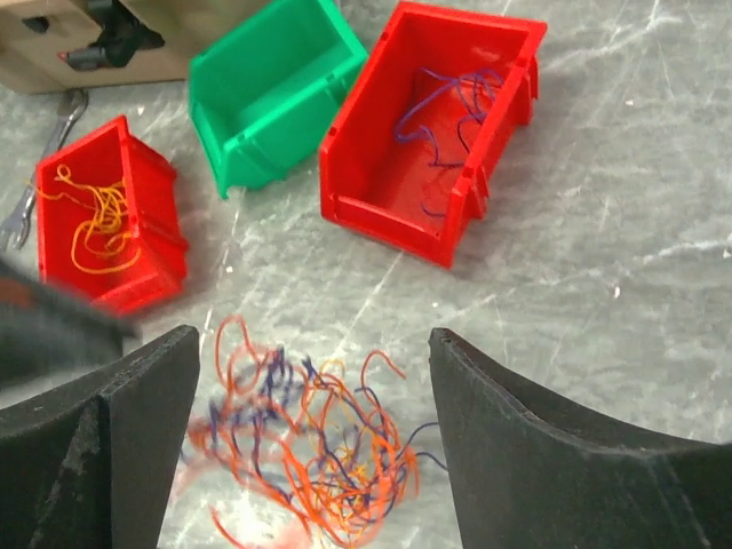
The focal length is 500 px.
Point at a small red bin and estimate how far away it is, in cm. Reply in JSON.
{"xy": [108, 159], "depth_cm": 52.2}
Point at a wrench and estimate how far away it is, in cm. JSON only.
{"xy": [16, 225], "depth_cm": 61.5}
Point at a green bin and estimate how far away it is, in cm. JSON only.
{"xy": [272, 77], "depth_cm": 51.0}
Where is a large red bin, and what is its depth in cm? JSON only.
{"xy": [404, 185], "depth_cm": 43.5}
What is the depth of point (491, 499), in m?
0.09
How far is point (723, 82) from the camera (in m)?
0.36
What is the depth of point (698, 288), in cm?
33.4
